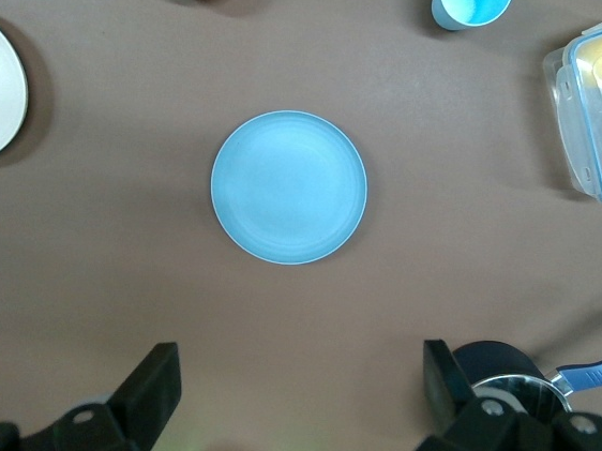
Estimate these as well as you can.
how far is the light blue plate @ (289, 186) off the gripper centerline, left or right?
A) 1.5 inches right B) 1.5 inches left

B

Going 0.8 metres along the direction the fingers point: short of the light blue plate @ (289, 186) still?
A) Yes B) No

B

